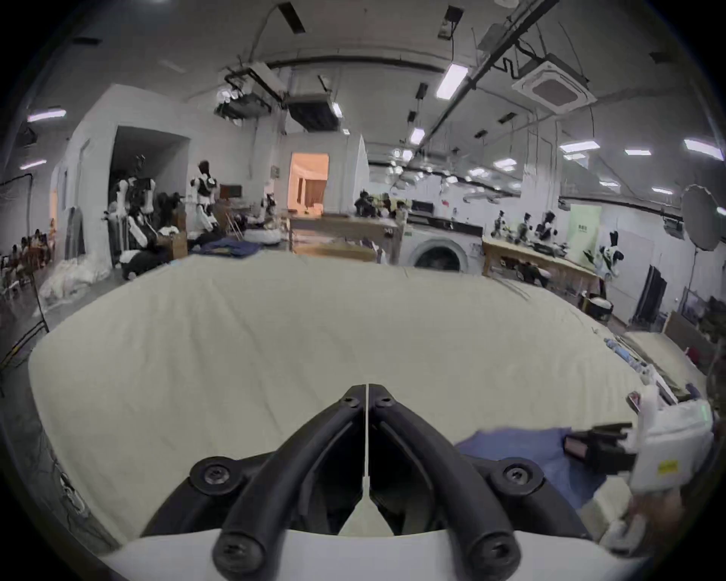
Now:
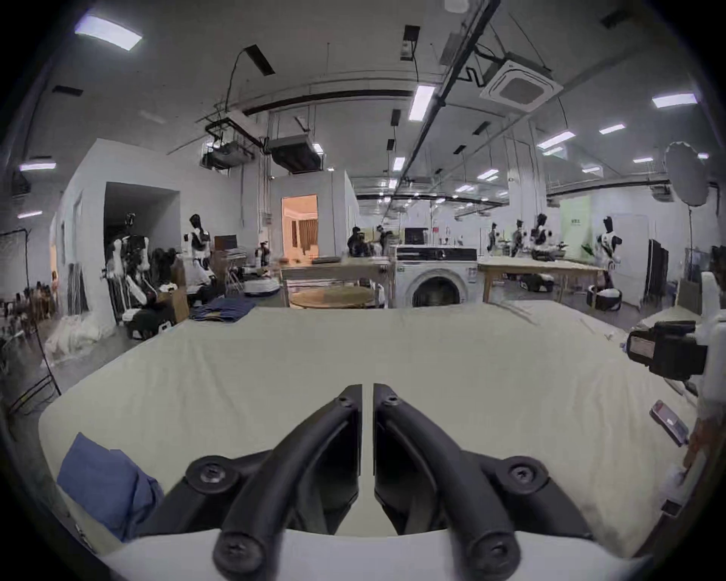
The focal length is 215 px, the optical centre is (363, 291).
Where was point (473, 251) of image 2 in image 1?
[479, 229]
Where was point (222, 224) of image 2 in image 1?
[229, 173]
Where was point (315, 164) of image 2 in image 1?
[332, 125]
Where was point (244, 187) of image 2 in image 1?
[256, 139]
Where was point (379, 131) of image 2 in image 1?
[403, 102]
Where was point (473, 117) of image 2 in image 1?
[501, 106]
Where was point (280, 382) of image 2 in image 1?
[291, 310]
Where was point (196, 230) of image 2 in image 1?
[204, 176]
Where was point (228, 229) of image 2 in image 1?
[234, 179]
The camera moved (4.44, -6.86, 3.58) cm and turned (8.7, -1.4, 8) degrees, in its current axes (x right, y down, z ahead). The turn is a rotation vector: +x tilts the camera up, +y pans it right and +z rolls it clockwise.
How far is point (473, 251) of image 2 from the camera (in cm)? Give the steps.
Match in image 1: (479, 229)
Lens distortion: too large to triangulate
Depth by eye ≈ 134.5 cm
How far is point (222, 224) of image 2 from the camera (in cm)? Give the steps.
Match in image 1: (229, 173)
Lens distortion: too large to triangulate
Depth by eye ≈ 466.3 cm
